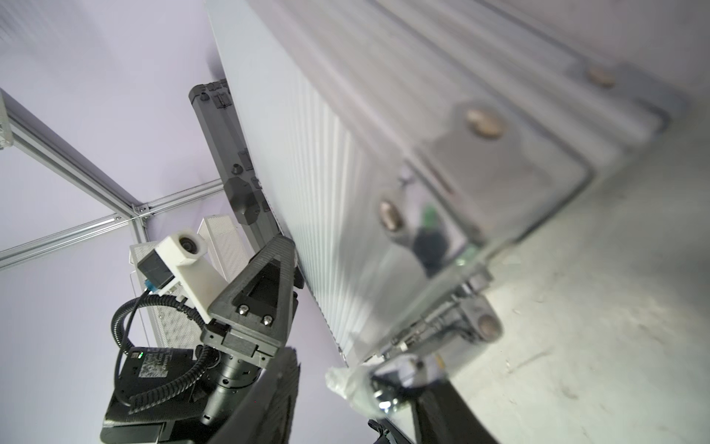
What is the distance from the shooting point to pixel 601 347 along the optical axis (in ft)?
0.282

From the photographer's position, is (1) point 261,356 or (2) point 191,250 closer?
(1) point 261,356

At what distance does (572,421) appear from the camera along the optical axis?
10.7 centimetres

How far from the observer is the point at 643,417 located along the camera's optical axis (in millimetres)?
82

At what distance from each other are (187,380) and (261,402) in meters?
0.224

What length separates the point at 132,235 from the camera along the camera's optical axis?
765mm

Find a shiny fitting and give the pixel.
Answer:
(384, 400)

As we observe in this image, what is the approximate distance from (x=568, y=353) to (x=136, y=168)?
87.6 cm

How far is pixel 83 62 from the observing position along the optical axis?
42.4cm

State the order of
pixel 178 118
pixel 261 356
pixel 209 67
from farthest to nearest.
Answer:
pixel 178 118, pixel 209 67, pixel 261 356

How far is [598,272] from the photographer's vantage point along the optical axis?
3.08 inches

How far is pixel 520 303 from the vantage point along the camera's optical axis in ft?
0.355

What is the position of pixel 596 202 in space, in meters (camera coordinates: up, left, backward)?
(0.004, -0.072, -0.072)

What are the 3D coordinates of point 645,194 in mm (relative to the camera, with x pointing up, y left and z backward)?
(6, -75, -63)

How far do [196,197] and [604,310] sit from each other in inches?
37.59

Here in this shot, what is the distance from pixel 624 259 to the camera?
7.1 cm

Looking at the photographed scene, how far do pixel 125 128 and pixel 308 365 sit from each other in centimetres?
73.1
